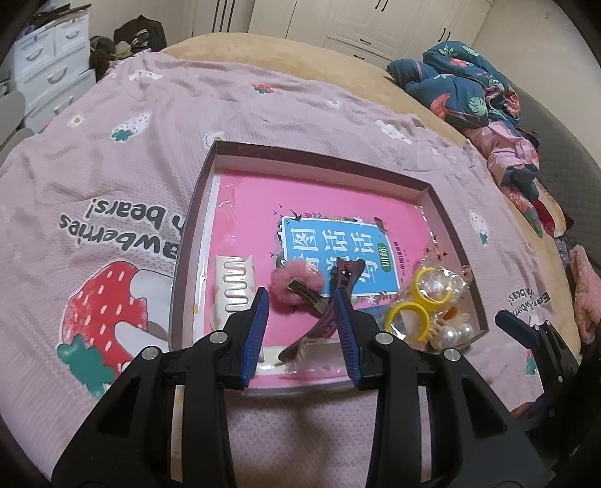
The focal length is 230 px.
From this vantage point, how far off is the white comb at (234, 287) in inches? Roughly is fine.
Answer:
6
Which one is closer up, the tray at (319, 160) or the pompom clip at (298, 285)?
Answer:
pompom clip
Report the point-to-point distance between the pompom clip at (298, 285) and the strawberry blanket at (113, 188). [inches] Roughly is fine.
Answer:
9
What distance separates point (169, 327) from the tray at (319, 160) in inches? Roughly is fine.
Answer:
9
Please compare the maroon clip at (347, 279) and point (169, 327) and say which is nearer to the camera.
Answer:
point (169, 327)
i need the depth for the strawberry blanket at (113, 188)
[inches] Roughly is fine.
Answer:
7
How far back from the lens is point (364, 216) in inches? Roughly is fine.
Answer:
11
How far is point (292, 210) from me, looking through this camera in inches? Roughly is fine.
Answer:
9
